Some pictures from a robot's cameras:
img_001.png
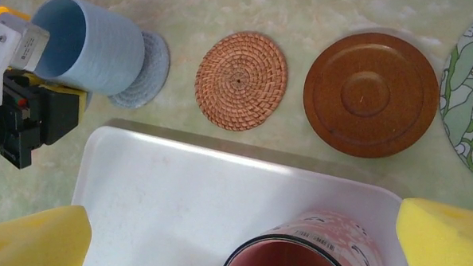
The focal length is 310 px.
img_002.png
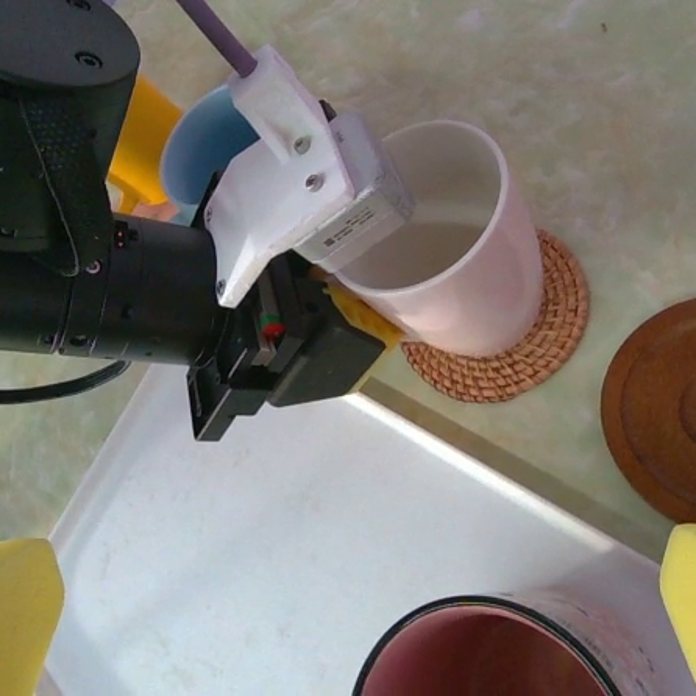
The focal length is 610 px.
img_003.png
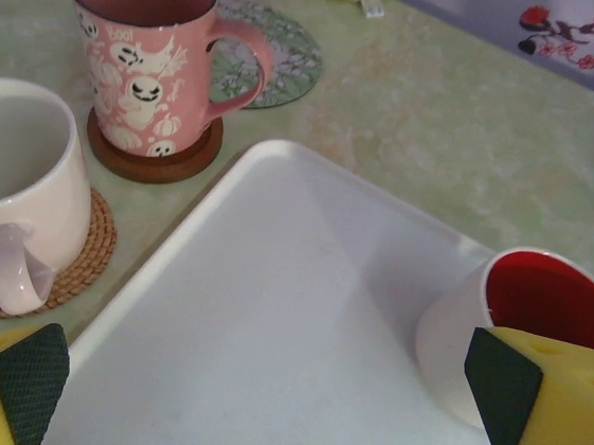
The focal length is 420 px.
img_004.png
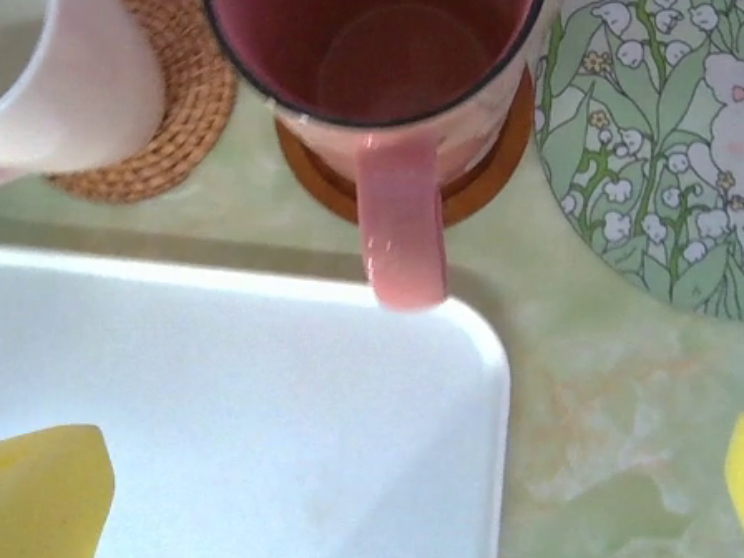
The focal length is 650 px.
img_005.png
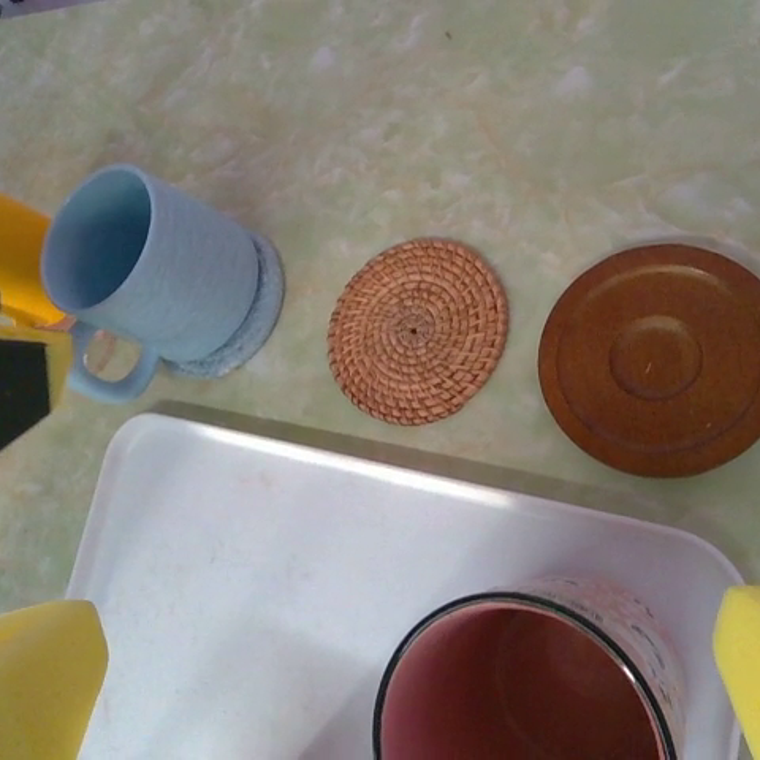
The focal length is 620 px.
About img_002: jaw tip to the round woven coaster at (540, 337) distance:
24.9 centimetres
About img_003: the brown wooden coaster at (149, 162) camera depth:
31.7 centimetres
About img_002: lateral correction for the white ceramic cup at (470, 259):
right: 4.2 centimetres
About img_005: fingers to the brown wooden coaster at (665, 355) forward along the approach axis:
19.5 centimetres
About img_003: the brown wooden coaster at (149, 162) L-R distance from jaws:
left: 9.0 centimetres
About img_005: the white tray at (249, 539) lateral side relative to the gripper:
left
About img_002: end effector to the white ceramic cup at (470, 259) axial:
13.9 centimetres
